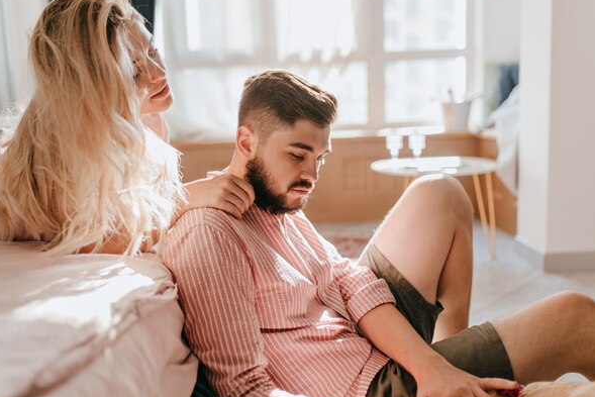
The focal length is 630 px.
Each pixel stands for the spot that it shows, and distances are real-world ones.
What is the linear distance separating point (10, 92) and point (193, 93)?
126 centimetres

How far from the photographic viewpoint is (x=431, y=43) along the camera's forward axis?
4469 mm

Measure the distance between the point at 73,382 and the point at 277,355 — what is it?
0.51 metres

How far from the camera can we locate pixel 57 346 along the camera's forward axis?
625mm

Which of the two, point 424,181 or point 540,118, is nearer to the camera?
point 424,181

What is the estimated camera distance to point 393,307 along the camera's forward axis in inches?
50.4

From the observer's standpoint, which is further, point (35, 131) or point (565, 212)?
point (565, 212)

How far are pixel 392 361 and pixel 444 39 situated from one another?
12.1ft

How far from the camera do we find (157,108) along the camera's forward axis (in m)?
1.36

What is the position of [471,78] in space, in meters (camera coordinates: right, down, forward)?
(1.25, -0.87, 4.50)

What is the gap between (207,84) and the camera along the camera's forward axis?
171 inches

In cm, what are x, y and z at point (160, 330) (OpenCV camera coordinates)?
(-18, 18, 84)

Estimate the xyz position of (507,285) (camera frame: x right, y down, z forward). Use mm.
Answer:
(925, 382, 2757)

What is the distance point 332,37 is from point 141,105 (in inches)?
126

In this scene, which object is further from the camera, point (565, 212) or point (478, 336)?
point (565, 212)

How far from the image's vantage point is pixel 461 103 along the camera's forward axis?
4.20m

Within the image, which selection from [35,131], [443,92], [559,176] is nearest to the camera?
[35,131]

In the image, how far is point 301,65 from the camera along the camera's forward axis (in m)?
4.30

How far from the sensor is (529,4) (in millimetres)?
2957

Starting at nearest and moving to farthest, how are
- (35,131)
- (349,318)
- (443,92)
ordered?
1. (35,131)
2. (349,318)
3. (443,92)

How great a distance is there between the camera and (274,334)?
110cm

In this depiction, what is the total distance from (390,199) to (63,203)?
339 centimetres

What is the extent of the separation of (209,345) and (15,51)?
301 centimetres
